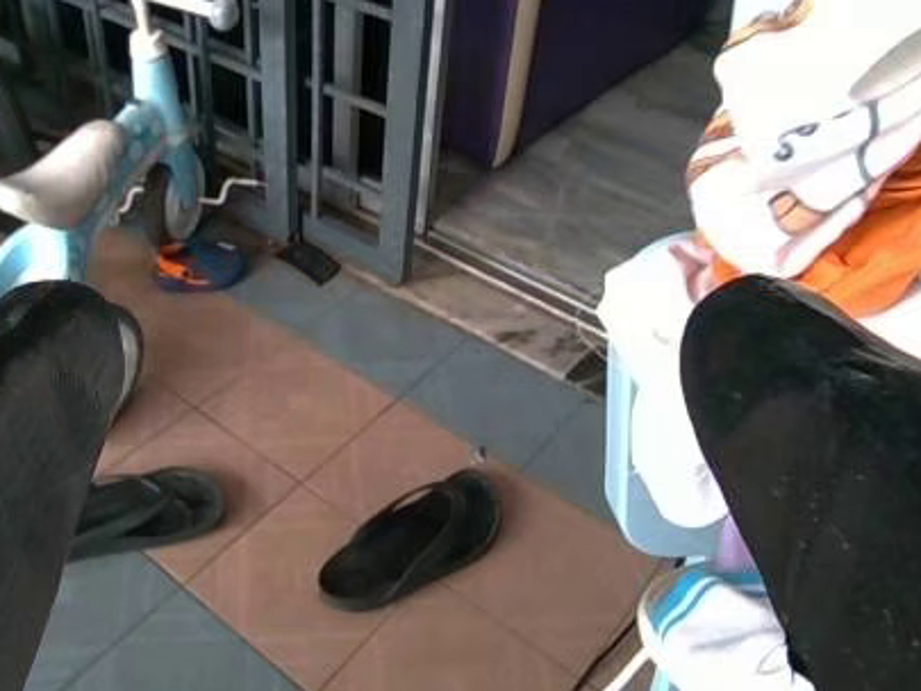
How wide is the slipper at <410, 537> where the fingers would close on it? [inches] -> 3.6 in.
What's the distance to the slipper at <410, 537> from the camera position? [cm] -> 98.2 cm.
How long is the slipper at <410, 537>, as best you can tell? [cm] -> 23.1 cm.
